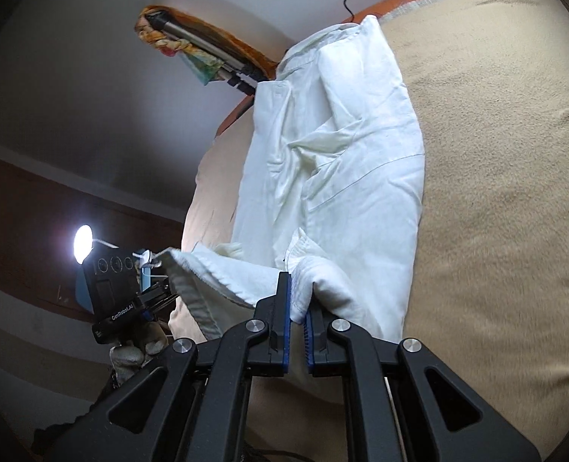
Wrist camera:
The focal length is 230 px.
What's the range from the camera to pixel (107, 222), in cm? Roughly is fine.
126 cm
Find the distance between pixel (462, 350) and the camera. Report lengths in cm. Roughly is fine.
10 cm
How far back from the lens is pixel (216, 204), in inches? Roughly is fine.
16 in
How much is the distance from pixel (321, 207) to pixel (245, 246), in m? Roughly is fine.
0.12 m
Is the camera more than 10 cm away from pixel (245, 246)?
Yes
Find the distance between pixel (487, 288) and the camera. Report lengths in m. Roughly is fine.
0.10 m
